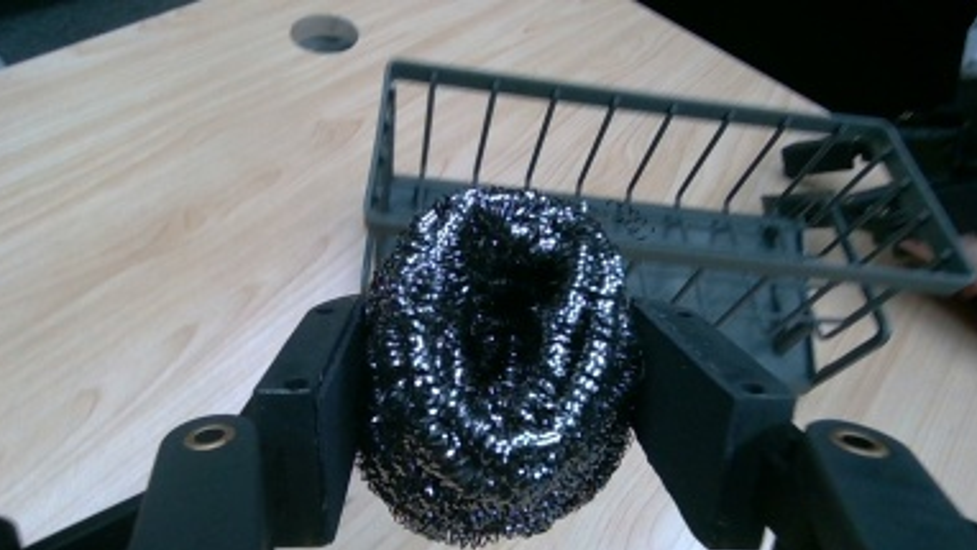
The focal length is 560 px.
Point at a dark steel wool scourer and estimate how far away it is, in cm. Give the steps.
Position in the image: (505, 351)
Endpoints: (494, 537), (511, 189)
Size in pixels = sqrt((511 - 494)^2 + (537 - 189)^2) = 348 px
Physical size ≈ 5.6 cm
Depth = focal length * physical size / size in pixels = 560 * 5.6 / 348 = 9.0 cm
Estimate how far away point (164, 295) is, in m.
0.277
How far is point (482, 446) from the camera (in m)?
0.077
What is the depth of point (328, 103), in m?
0.366
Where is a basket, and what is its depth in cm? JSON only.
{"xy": [768, 269], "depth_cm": 21.4}
